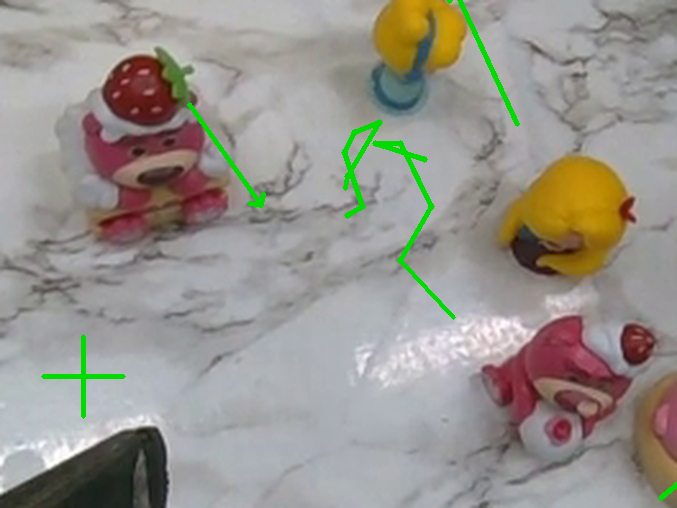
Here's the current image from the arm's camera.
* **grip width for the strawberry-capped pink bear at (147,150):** 5.1 centimeters
